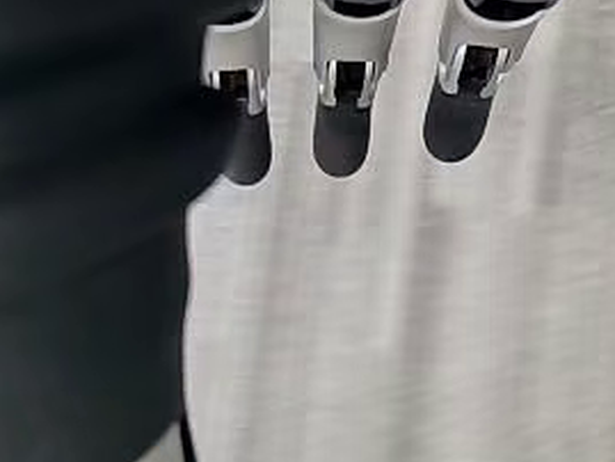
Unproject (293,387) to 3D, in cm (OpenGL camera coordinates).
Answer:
(-1.3, -14.6, -64.8)

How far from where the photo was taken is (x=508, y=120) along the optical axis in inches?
23.45

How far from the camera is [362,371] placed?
2.053ft

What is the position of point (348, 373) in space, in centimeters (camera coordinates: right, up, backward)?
(3.7, -13.0, -63.0)

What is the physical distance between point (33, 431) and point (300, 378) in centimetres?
60.1

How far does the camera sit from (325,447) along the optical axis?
0.632 m

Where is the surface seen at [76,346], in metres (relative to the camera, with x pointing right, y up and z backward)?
(-0.019, -0.010, -0.058)

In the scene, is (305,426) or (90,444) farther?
(305,426)

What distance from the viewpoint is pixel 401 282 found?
61.9 centimetres

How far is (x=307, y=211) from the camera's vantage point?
657mm

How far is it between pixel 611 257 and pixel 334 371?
0.254m

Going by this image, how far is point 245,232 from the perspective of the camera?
67.9 cm

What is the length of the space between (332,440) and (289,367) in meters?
0.076

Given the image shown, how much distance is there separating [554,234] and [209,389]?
0.353 metres

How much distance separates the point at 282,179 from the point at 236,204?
0.179 feet

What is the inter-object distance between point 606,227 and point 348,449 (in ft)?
0.954

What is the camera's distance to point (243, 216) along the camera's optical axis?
0.682 meters

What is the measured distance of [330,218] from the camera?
647 mm

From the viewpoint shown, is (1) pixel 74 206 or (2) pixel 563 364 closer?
(1) pixel 74 206

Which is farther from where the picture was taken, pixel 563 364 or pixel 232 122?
pixel 563 364

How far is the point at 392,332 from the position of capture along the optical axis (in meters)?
0.619
